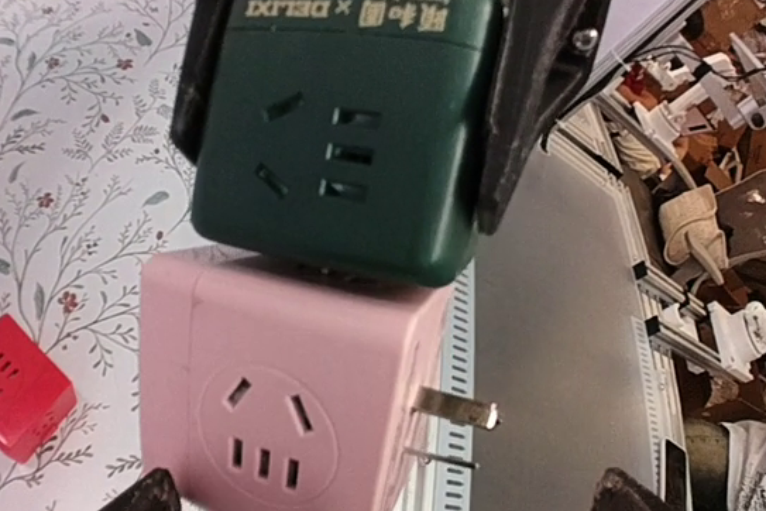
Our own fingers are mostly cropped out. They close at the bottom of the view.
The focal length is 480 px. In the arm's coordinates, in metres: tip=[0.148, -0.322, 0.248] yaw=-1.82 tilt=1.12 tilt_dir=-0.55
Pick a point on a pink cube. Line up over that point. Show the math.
Pink cube: pixel (291, 421)
Spot straight below the gripper: (385, 507)
Error right in the image ≈ -0.026 m
Error up in the image ≈ 0.013 m
Image right, in the arm's axes = (cos(yaw), sin(yaw)) = (cos(-1.82), sin(-1.82)) = (-0.247, -0.969)
Image up, in the arm's axes = (-sin(yaw), cos(yaw)) = (0.969, -0.247)
Move = error right * image right + error up * image up = -0.026 * (-0.247, -0.969) + 0.013 * (0.969, -0.247) = (0.019, 0.022) m
New position = tip + move = (0.148, -0.322) + (0.019, 0.022) = (0.167, -0.300) m
Distance to move = sqrt(0.019^2 + 0.022^2) = 0.029 m
Already lined up (within 0.02 m)? 0.029 >= 0.02, so no
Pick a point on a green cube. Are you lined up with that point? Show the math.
Green cube: pixel (340, 123)
Spot straight below the gripper: (385, 507)
Error right in the image ≈ -0.035 m
Error up in the image ≈ 0.055 m
Image right, in the arm's axes = (cos(yaw), sin(yaw)) = (cos(-1.82), sin(-1.82)) = (-0.247, -0.969)
Image up, in the arm's axes = (-sin(yaw), cos(yaw)) = (0.969, -0.247)
Move = error right * image right + error up * image up = -0.035 * (-0.247, -0.969) + 0.055 * (0.969, -0.247) = (0.062, 0.020) m
New position = tip + move = (0.148, -0.322) + (0.062, 0.020) = (0.210, -0.302) m
Distance to move = sqrt(0.062^2 + 0.020^2) = 0.065 m
Lined up (within 0.02 m)? 0.065 >= 0.02, so no
